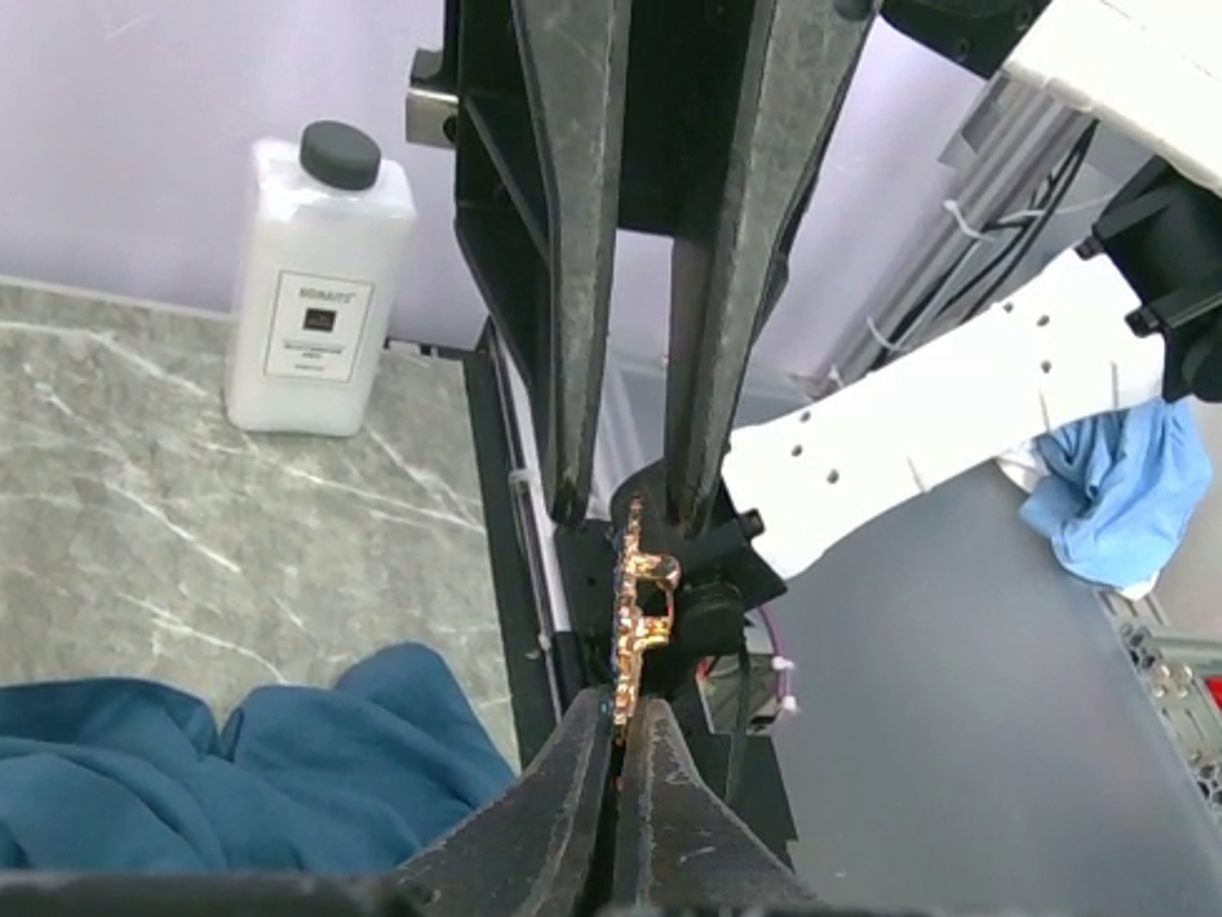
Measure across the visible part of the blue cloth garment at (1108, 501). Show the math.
Physical size ≈ 14.9 cm
Endpoints: (1031, 528), (1209, 468)
Size in pixels = sqrt((1209 - 1031)^2 + (528 - 468)^2) = 188 px
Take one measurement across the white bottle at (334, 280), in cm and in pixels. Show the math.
Physical size ≈ 7.4 cm
Endpoints: (242, 270), (396, 288)
Size in pixels = sqrt((396 - 242)^2 + (288 - 270)^2) = 155 px
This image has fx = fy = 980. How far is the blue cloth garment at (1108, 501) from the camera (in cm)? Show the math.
Depth = focal length * physical size / size in pixels = 980 * 14.9 / 188 = 77.7 cm
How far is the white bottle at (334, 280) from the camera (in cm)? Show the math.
Depth = focal length * physical size / size in pixels = 980 * 7.4 / 155 = 46.8 cm
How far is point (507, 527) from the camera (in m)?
0.60
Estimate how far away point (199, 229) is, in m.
0.59
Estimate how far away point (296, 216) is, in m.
0.46
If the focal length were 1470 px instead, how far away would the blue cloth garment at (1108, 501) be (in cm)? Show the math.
Depth = focal length * physical size / size in pixels = 1470 * 14.9 / 188 = 116.5 cm
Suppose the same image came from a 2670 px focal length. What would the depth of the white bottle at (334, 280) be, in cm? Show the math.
Depth = focal length * physical size / size in pixels = 2670 * 7.4 / 155 = 127.5 cm
